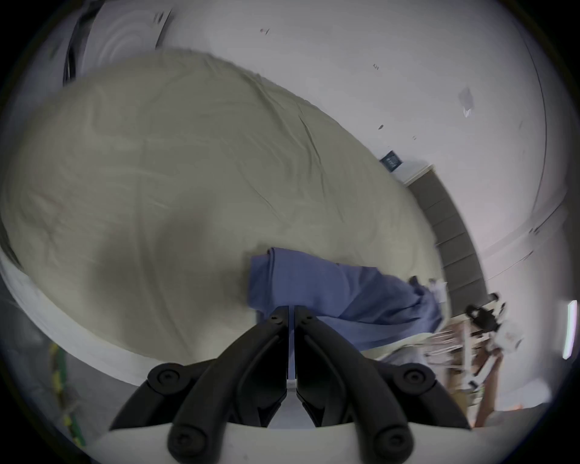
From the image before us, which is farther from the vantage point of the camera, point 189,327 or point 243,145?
point 243,145

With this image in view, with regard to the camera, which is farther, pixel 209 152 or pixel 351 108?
pixel 351 108

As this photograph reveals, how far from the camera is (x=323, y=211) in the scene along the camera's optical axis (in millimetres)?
322

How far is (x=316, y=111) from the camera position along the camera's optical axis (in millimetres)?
679

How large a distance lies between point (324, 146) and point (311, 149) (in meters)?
0.101

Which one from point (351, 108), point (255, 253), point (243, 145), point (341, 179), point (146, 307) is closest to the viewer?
point (146, 307)

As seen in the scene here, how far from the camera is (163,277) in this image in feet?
0.407

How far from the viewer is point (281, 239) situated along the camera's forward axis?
8.99 inches

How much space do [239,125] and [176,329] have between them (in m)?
0.315

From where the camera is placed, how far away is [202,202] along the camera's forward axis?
0.177 metres

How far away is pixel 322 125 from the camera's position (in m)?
0.584

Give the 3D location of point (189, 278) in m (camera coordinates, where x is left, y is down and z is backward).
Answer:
(0.094, 0.044, -0.139)

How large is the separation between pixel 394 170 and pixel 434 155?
401 millimetres

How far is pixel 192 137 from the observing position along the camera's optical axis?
0.195m

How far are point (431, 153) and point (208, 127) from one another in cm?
156.1

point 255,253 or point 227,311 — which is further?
point 255,253

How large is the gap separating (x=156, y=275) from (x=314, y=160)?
38.1 centimetres

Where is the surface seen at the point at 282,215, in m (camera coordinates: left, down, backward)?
(0.011, -0.025, -0.248)

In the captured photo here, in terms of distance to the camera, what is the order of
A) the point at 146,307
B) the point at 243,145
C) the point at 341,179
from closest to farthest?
the point at 146,307 → the point at 243,145 → the point at 341,179

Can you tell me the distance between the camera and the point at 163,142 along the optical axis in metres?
0.165

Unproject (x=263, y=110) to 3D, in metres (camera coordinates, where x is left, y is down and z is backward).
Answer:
(0.064, -0.289, -0.340)

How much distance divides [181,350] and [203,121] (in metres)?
0.307

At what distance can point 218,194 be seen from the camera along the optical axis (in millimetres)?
194
